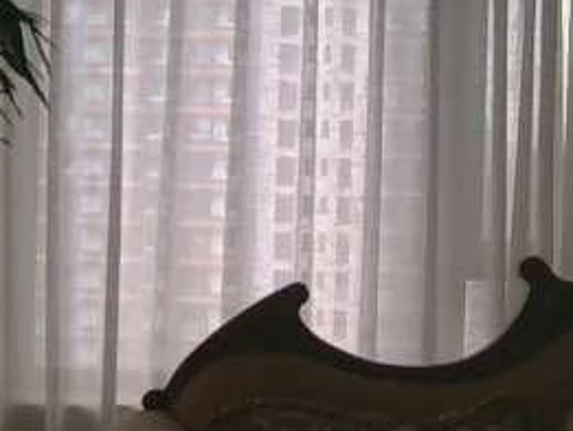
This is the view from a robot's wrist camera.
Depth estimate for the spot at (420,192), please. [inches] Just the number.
101.5

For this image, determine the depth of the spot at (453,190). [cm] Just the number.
258.3

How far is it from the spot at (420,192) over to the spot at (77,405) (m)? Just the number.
1.194

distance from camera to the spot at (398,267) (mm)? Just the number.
2568

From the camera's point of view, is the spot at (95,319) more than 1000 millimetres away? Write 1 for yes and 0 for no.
1

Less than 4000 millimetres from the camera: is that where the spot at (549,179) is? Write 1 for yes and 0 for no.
1

